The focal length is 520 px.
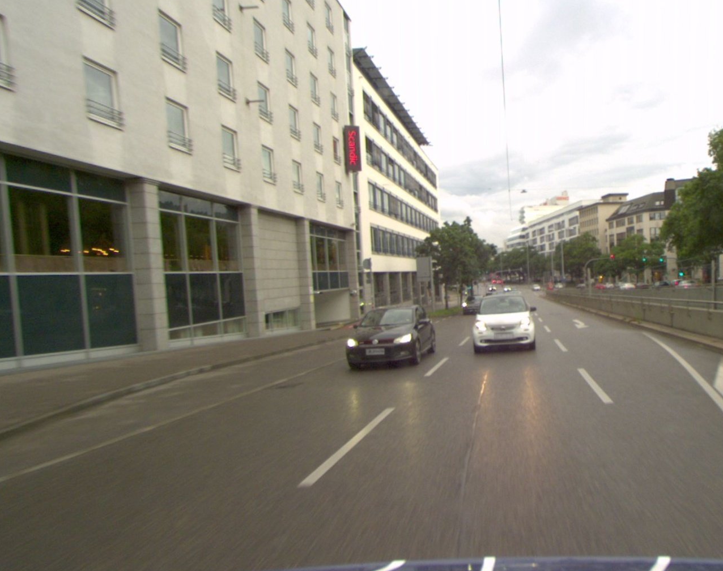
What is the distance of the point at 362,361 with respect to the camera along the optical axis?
12.0 metres

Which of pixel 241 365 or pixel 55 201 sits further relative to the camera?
pixel 55 201

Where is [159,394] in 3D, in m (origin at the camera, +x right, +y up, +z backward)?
(-3.66, -2.12, -11.24)

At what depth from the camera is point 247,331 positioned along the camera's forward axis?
78.9 ft

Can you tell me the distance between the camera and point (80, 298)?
1613cm

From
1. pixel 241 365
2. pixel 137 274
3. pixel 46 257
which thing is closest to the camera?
pixel 241 365

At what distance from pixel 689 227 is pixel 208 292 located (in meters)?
62.5

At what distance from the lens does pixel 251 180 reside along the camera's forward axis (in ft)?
78.9

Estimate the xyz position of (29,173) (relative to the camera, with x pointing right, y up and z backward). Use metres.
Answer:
(-7.63, 2.68, -15.08)

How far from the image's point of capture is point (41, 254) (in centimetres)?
1592

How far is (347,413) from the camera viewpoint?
26.4 ft

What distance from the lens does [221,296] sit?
22357mm

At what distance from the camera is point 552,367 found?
10170 mm

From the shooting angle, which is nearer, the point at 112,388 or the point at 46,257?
the point at 112,388

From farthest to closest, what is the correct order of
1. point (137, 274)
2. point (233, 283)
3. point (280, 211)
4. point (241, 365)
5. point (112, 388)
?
point (280, 211)
point (233, 283)
point (137, 274)
point (241, 365)
point (112, 388)

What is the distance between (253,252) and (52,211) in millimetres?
6746

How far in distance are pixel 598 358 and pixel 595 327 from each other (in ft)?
27.0

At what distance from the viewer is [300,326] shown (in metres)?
29.7

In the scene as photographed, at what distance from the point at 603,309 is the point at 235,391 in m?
22.0

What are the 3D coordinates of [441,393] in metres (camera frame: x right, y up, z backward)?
(1.44, -1.87, -8.81)

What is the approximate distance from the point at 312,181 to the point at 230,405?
22132 mm

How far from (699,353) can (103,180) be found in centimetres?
1683

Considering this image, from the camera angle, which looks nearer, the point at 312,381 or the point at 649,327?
the point at 312,381
